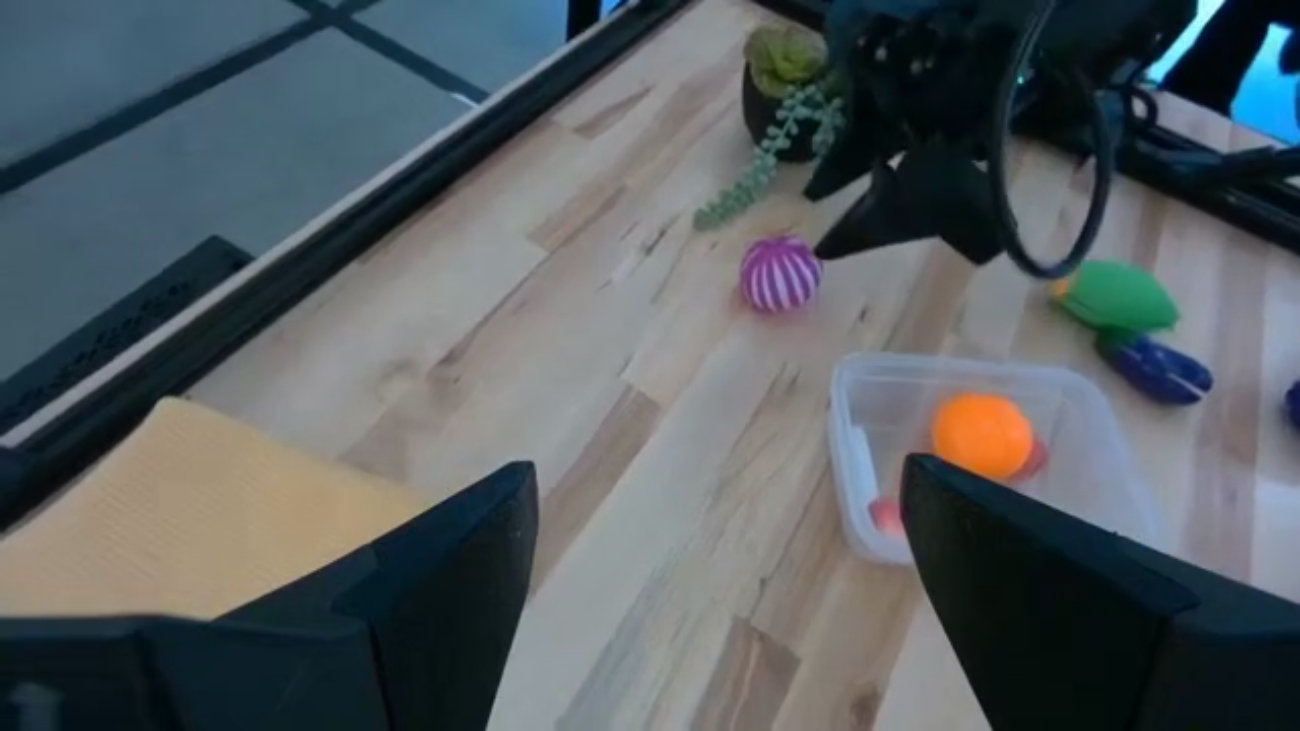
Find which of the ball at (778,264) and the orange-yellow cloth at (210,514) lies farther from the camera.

The ball.

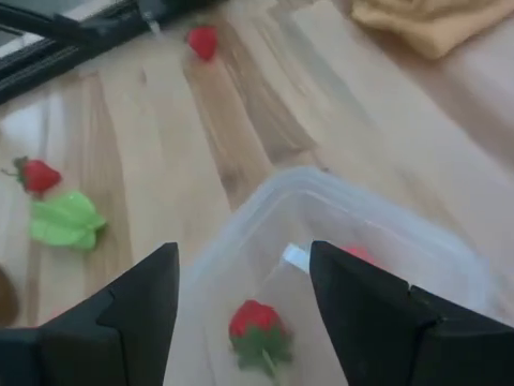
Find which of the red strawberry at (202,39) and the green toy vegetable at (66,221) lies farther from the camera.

The red strawberry.

